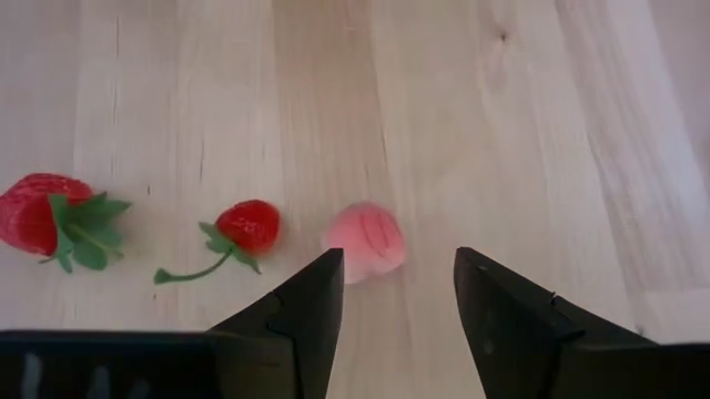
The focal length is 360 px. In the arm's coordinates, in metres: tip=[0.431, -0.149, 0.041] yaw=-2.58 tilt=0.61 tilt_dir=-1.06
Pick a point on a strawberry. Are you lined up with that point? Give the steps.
Strawberry: at (242, 234)
Spot straight below the gripper: (386, 270)
Offset right in the picture ≈ -0.052 m
Offset up in the picture ≈ 0.013 m
Picture right, in the arm's axes = (cos(yaw), sin(yaw)) = (cos(-2.58), sin(-2.58)) = (-0.846, -0.533)
Picture up, in the arm's axes = (-sin(yaw), cos(yaw)) = (0.533, -0.846)
Move = offset right * picture right + offset up * picture up = -0.052 * (-0.846, -0.533) + 0.013 * (0.533, -0.846) = (0.051, 0.017) m
Target = tip + move = (0.431, -0.149) + (0.051, 0.017) = (0.482, -0.132) m
Distance to move = sqrt(0.051^2 + 0.017^2) = 0.054 m
Lined up (within 0.02 m)? 0.054 >= 0.02, so no
